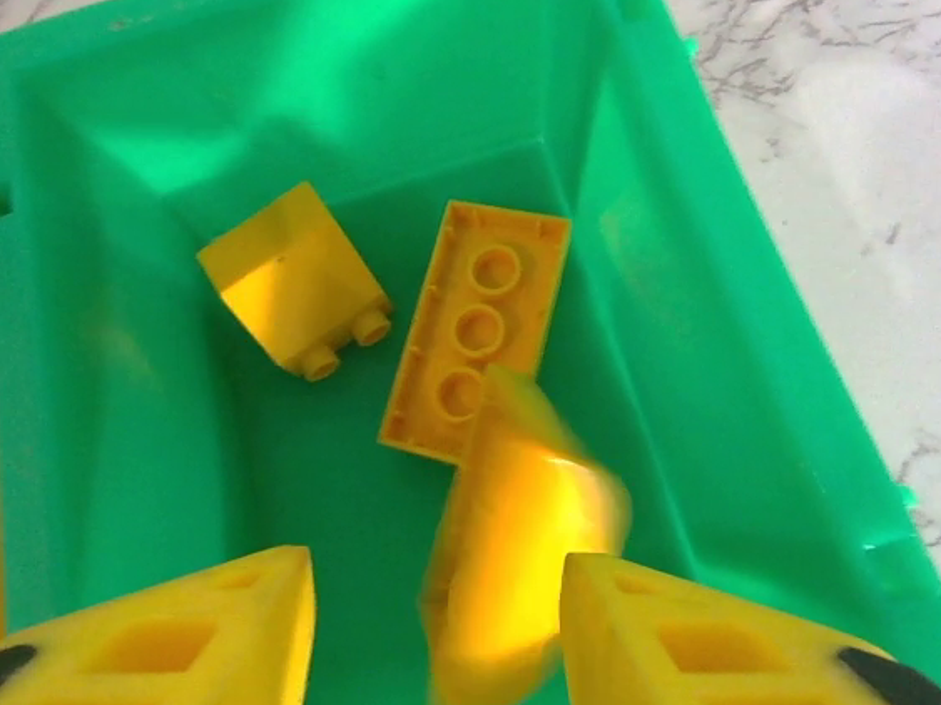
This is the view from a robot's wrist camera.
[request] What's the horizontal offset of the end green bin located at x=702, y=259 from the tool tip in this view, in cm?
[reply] 3.9 cm to the right.
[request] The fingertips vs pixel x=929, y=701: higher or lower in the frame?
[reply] Higher.
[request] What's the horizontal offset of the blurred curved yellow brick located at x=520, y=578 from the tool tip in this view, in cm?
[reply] 1.4 cm to the right.
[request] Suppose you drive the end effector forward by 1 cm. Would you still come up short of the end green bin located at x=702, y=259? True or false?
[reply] True.
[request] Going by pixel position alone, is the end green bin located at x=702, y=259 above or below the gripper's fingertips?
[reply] Above.
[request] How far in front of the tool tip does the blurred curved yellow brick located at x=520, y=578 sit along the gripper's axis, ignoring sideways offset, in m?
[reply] Approx. 0.015 m.
